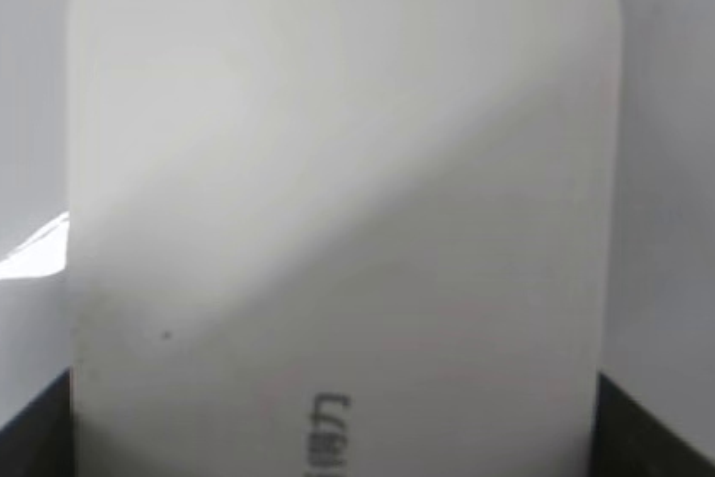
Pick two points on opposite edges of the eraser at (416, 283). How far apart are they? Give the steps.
Real span ≈ 6.0 cm
Edges: (68, 283), (605, 283)
Apparent span = 605 - 68 = 537 px
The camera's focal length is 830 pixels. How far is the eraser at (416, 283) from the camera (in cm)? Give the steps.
Distance = focal length × real span / apparent span = 830 × 6.0 / 537 = 9.3 cm
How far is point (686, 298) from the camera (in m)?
0.139
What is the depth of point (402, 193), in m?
0.090
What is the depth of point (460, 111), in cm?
8.9
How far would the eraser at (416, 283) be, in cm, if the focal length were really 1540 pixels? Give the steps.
Distance = focal length × real span / apparent span = 1540 × 6.0 / 537 = 17.2 cm
